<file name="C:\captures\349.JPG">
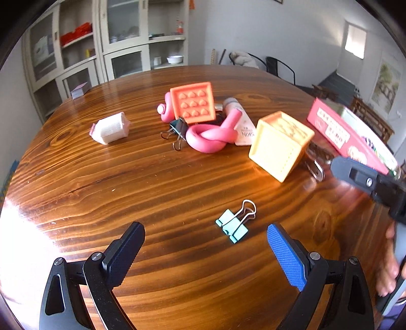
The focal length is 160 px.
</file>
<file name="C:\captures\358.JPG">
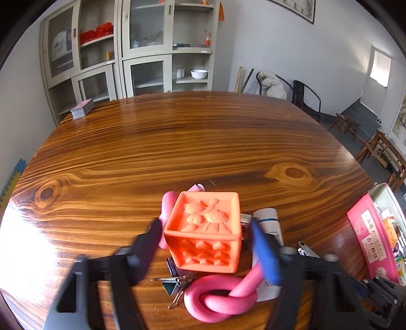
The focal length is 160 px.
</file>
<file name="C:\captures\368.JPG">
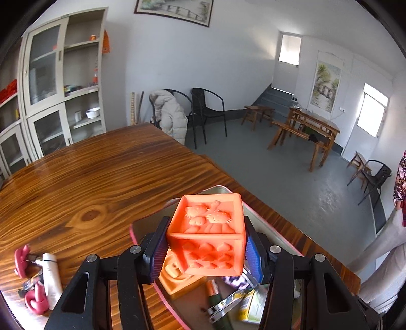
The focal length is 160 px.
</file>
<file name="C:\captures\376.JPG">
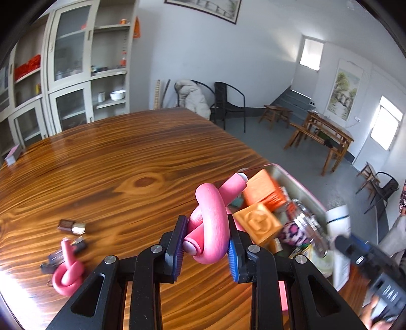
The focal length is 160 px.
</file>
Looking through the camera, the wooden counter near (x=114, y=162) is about 13 in away.
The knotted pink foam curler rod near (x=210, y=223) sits 3 in from the camera.
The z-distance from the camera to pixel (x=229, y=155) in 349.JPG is 7 in.
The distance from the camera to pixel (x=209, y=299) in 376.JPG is 6 in.
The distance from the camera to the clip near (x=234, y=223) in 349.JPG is 5 in.
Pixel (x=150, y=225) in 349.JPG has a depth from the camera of 5 in.
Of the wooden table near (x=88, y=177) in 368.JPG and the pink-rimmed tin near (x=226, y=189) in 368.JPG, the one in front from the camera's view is the pink-rimmed tin.
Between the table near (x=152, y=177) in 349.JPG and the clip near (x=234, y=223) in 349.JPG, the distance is 4 in.
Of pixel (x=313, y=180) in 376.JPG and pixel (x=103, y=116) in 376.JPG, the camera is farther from pixel (x=313, y=180) in 376.JPG.
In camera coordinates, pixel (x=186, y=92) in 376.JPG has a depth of 64 in.
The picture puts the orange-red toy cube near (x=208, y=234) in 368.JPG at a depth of 4 in.
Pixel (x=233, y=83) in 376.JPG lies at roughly 90 in from the camera.
